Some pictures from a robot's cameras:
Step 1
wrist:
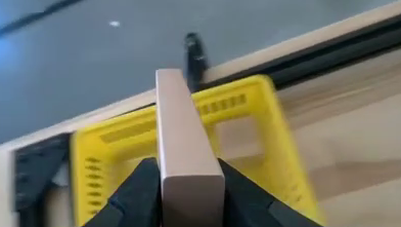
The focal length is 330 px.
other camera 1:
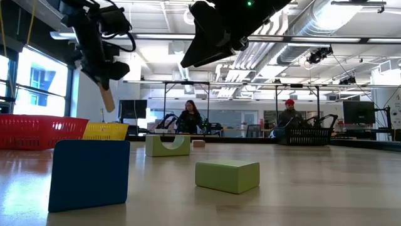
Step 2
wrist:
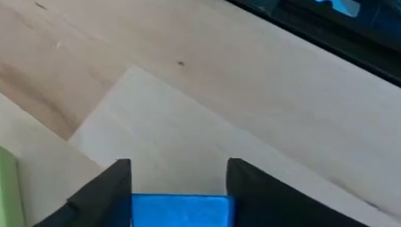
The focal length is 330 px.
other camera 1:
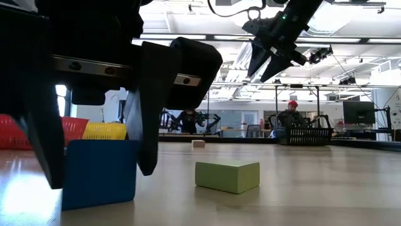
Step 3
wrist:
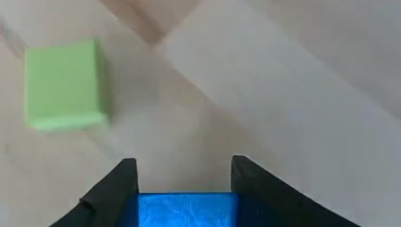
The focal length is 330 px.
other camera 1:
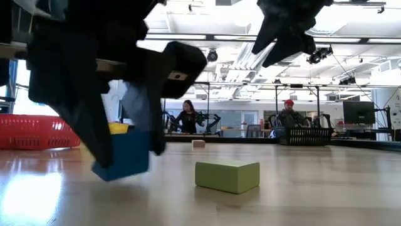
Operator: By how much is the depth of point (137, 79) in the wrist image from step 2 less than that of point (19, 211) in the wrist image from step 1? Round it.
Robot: 12 centimeters
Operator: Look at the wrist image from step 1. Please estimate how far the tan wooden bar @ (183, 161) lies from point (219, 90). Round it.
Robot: about 16 centimeters
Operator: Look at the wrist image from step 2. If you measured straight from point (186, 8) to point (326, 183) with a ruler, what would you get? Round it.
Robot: about 9 centimeters
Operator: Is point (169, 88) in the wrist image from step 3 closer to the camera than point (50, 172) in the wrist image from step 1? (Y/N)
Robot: Y
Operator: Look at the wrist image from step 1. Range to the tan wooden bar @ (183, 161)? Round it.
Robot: about 8 centimeters
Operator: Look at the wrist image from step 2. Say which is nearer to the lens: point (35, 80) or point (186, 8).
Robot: point (35, 80)
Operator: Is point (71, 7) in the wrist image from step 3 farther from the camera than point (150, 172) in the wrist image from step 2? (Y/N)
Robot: Y
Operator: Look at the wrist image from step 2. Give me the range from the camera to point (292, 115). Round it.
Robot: about 14 centimeters
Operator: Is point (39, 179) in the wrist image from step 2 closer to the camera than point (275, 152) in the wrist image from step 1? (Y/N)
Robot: Y
